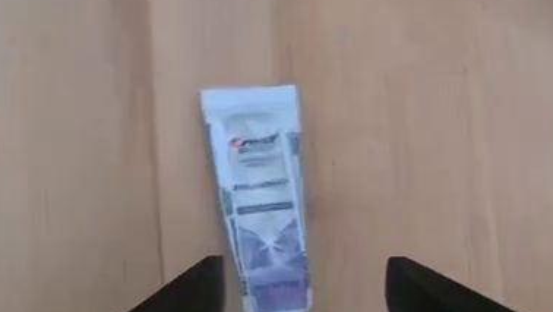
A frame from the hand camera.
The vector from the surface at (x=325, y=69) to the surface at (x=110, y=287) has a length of 12 centimetres.
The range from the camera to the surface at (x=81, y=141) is 16 centimetres.
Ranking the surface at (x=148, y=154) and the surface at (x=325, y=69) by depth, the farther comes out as the surface at (x=325, y=69).
